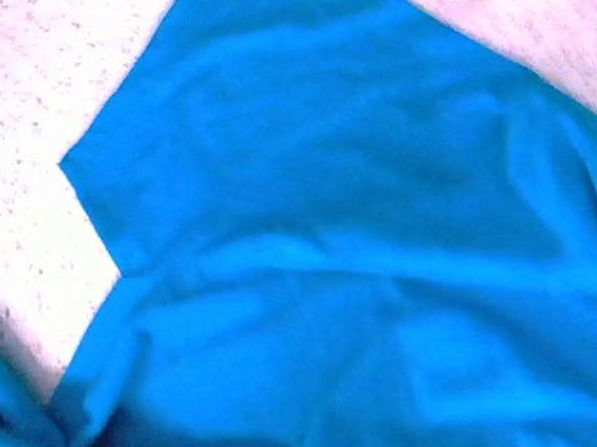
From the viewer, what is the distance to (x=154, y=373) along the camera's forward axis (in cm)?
24.5

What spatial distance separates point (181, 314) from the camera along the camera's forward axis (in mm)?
244

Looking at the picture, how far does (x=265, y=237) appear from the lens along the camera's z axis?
23.7 centimetres

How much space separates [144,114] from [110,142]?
23 millimetres

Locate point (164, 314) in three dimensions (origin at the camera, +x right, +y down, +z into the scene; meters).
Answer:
(-0.060, 0.041, 0.247)

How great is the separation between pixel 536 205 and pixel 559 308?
0.039m

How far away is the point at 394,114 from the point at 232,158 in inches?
2.96

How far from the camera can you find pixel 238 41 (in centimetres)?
27.3

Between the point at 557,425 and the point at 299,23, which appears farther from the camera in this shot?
the point at 299,23

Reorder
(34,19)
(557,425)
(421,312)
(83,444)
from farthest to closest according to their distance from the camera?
(34,19), (83,444), (421,312), (557,425)

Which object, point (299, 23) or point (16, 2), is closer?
point (299, 23)

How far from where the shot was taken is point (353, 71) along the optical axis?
248 mm

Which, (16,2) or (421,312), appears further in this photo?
(16,2)

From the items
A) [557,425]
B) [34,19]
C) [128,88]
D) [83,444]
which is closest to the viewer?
[557,425]

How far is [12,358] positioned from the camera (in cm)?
28.1

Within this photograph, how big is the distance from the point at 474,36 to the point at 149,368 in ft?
0.655

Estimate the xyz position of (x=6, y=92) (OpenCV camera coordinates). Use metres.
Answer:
(-0.167, -0.074, 0.324)

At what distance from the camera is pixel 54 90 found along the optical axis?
0.311 meters

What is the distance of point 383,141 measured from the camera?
23.1 centimetres

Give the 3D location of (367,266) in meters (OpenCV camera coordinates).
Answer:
(0.028, 0.017, 0.222)

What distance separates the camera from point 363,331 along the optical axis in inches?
8.56

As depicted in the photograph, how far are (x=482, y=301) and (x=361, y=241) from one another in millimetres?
52

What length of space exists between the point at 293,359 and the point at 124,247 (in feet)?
0.329
